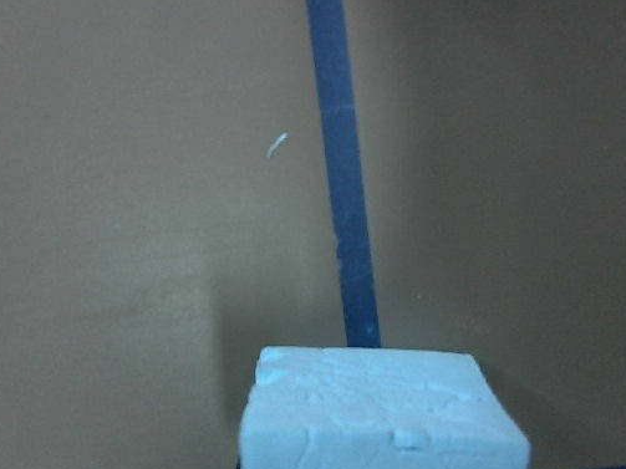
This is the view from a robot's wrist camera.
> How distant is the surface at (161, 418) from the surface at (67, 90)? Roughly is fine.
4 in.
> Distance from the surface at (427, 225) to the surface at (96, 356)? Roughly is fine.
4 in.
> What depth does the camera see the surface at (67, 90) at? Roughly is fine.
6 in.
